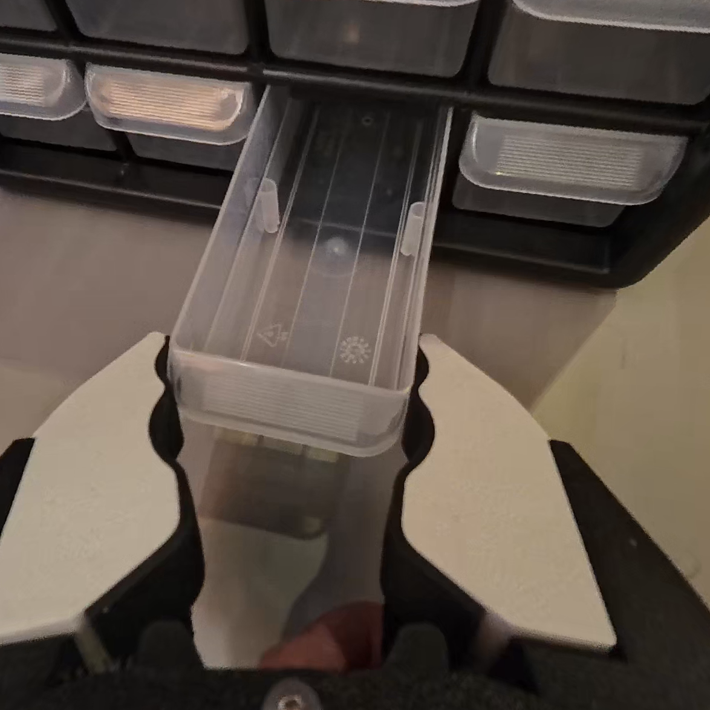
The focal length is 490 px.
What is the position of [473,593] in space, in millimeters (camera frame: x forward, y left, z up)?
(65, -15, -32)

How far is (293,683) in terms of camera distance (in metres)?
0.049

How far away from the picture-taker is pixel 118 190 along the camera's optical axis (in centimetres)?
18.1

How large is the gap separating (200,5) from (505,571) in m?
0.149

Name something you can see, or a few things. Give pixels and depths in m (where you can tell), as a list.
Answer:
- clear drawer (301, 296)
- black cabinet (639, 249): 0.164 m

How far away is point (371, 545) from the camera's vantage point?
0.150 meters

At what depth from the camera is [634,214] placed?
6.51 inches

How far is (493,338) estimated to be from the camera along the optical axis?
18.3 cm

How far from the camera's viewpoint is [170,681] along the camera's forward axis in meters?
0.048

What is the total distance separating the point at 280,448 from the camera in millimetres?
161

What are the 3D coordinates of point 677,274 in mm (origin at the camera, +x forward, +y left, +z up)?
(198, -116, 28)

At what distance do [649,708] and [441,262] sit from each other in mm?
157

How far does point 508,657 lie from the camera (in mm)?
62
